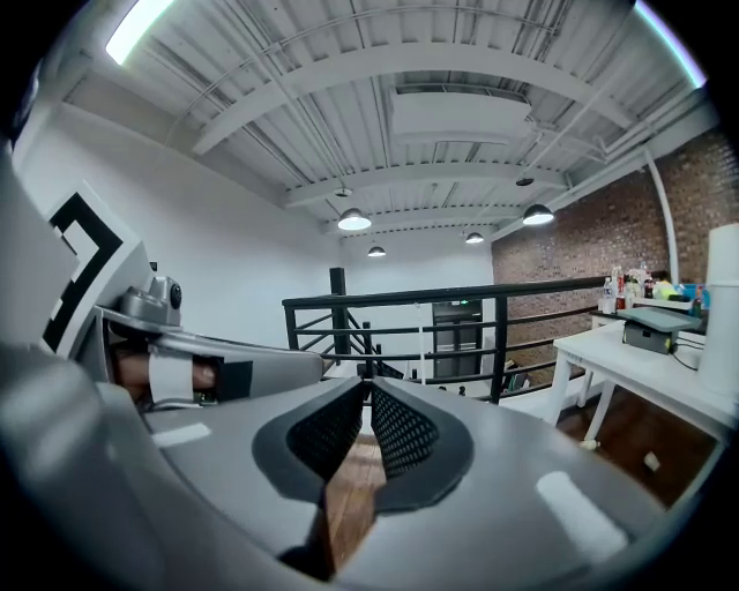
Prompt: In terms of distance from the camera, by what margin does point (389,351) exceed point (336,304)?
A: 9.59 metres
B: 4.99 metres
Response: B

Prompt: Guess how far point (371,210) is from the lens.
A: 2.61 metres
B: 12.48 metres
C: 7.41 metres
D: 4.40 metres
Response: D

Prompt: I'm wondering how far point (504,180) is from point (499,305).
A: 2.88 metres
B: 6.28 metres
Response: A

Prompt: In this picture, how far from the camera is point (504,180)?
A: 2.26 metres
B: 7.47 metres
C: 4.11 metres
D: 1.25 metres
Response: A

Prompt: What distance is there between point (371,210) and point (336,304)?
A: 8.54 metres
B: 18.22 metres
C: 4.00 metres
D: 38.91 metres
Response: C

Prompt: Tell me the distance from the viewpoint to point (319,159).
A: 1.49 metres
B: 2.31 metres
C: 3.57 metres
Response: B

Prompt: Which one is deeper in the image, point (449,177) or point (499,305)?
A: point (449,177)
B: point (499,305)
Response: A

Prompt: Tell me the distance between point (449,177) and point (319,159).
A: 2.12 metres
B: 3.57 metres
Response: A

